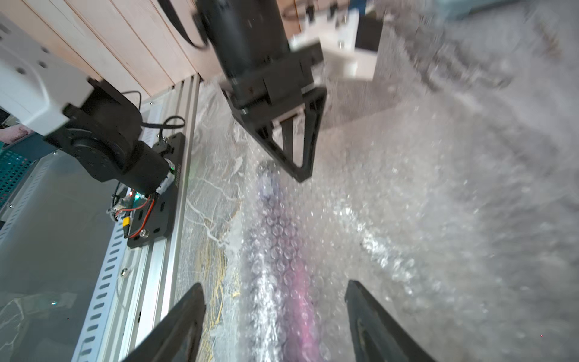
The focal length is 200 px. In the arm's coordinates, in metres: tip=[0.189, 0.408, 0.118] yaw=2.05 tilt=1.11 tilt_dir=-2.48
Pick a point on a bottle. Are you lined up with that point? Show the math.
Bottle: at (276, 238)
Where the gripper would land if lowered vertically: (320, 312)
Error right in the image ≈ -0.041 m
Error up in the image ≈ 0.065 m
Image right, in the arm's axes = (cos(yaw), sin(yaw)) = (cos(2.05), sin(2.05)) = (-0.461, 0.887)
Image up, in the arm's axes = (-sin(yaw), cos(yaw)) = (-0.887, -0.461)
Move = error right × image right + error up × image up = -0.041 × (-0.461, 0.887) + 0.065 × (-0.887, -0.461) = (-0.039, -0.066) m
Goal = tip + move = (0.189, 0.408) + (-0.039, -0.066) = (0.150, 0.342) m
Distance to move = √((-0.039)² + (-0.066)²) = 0.077 m
Lined up (within 0.02 m)? 0.077 ≥ 0.02, so no
